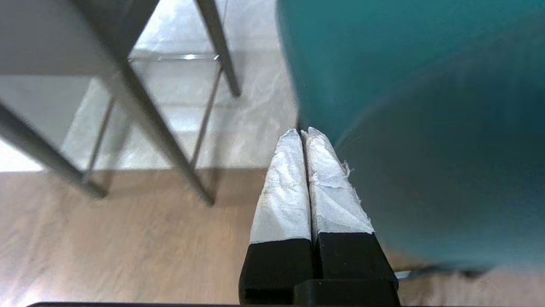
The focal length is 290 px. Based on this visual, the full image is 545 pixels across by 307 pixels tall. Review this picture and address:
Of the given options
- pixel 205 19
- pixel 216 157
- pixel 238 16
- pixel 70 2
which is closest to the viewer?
pixel 70 2

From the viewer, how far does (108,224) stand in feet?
2.94

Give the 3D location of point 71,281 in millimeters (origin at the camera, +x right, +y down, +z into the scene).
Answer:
(-562, 357, 823)

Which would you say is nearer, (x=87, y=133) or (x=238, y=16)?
(x=87, y=133)

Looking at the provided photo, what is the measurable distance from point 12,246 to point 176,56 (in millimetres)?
849

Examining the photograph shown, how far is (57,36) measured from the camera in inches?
14.34

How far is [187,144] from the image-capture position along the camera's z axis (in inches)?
39.99

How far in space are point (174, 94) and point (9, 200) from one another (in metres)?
0.64

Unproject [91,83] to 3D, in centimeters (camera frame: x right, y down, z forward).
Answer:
(-72.9, -28.0, 119.7)

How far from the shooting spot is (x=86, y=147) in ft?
3.41

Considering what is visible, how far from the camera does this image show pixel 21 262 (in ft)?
2.82

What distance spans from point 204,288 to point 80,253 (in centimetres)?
39.1

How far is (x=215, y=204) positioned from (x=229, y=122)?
0.993 ft

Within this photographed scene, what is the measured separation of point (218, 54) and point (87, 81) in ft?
2.09

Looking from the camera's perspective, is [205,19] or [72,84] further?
[72,84]

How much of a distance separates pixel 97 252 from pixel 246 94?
702 millimetres

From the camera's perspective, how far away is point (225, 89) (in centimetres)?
112.8

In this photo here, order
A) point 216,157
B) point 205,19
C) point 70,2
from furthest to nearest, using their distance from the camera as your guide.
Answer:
point 216,157 → point 205,19 → point 70,2

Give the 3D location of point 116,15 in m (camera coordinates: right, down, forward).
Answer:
(-0.220, -0.195, 0.418)

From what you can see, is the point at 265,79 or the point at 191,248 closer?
the point at 191,248

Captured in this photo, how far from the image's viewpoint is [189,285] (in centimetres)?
79.6

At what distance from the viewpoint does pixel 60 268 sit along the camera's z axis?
84.0 cm

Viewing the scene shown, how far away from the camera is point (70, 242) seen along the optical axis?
0.88 meters
